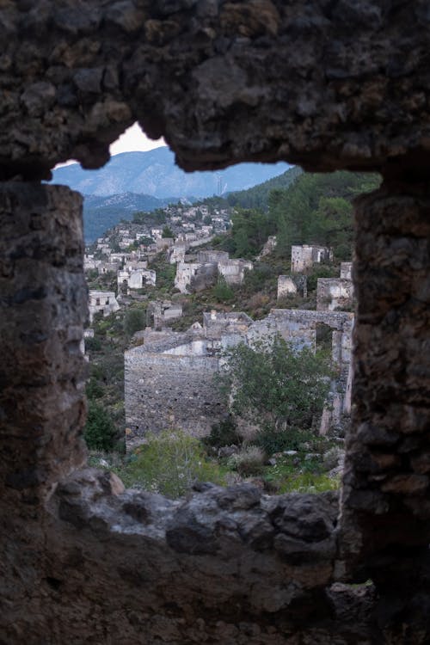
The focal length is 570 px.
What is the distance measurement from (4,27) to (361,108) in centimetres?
172

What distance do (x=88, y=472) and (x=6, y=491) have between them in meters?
0.45

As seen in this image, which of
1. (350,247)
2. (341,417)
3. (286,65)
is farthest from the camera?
(350,247)

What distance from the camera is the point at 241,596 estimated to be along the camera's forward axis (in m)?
2.82

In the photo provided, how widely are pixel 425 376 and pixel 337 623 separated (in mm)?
1340

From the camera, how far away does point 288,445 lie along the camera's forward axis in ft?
36.0

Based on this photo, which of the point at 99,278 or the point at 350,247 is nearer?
the point at 350,247

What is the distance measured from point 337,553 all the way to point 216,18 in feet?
8.22

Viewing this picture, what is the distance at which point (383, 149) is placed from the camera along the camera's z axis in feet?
7.60

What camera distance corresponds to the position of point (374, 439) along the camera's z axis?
2602 mm

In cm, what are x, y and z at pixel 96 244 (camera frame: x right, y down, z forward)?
(-1584, -1043, 7575)

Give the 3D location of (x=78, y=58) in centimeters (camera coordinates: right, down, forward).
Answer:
(-64, -124, 264)

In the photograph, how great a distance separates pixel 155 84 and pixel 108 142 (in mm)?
434

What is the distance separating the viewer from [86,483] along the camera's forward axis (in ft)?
10.3

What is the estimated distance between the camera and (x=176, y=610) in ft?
9.69

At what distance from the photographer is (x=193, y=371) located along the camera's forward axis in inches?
510

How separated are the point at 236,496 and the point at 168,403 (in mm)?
10016

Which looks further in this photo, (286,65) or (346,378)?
(346,378)

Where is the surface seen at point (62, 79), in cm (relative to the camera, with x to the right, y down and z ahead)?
(-72, -114, 266)

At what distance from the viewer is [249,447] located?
1078 cm

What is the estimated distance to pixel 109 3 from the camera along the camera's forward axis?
2.58 metres

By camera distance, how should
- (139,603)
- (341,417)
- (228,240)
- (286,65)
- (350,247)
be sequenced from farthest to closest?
1. (228,240)
2. (350,247)
3. (341,417)
4. (139,603)
5. (286,65)

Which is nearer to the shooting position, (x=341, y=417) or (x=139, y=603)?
(x=139, y=603)
